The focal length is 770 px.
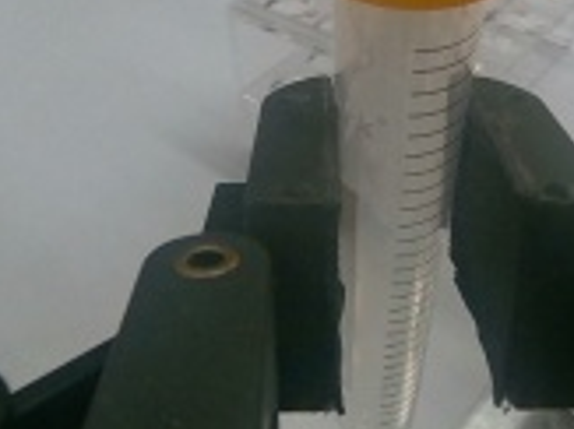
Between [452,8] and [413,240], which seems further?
[413,240]

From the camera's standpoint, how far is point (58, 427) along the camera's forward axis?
68 mm

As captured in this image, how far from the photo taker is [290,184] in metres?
0.08

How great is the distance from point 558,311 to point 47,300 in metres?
0.23

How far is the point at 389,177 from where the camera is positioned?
0.293 feet

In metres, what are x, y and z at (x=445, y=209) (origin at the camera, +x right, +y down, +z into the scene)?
(0.020, -0.001, 0.096)

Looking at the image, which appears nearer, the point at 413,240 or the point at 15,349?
the point at 413,240

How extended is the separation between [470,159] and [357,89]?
1.9 cm

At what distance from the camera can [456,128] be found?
8.7 cm

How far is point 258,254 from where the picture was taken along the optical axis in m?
0.07

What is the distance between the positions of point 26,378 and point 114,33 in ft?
0.67

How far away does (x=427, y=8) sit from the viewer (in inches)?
2.81

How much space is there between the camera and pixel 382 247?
97mm

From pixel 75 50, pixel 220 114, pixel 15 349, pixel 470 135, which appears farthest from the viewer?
pixel 75 50

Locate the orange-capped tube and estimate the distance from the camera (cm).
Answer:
(406,100), 8.1 cm

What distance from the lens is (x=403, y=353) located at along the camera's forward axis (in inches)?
4.58

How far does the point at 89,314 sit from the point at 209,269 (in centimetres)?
21.3

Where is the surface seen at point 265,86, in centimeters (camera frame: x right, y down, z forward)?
(-0.8, -5.1, 30.3)
